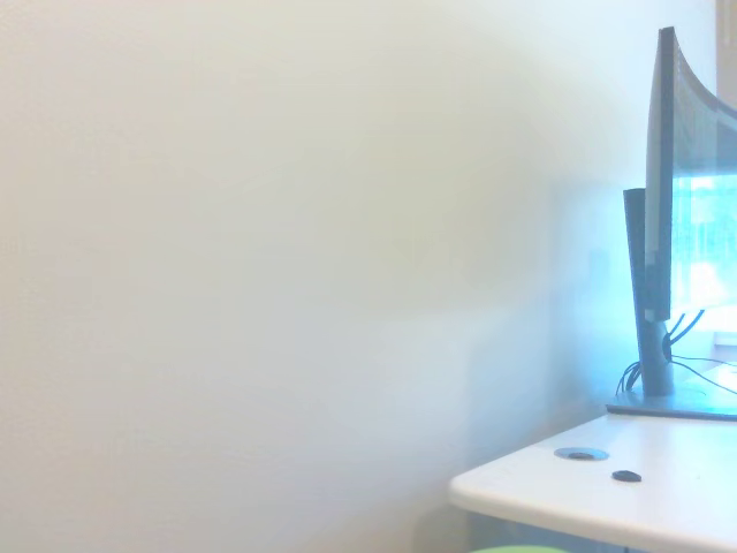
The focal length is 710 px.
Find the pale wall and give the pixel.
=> column 253, row 254
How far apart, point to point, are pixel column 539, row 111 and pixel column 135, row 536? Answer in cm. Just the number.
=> 78.4
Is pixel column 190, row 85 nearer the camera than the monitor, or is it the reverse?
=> pixel column 190, row 85
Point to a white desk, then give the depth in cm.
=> column 599, row 484, 73.5 cm
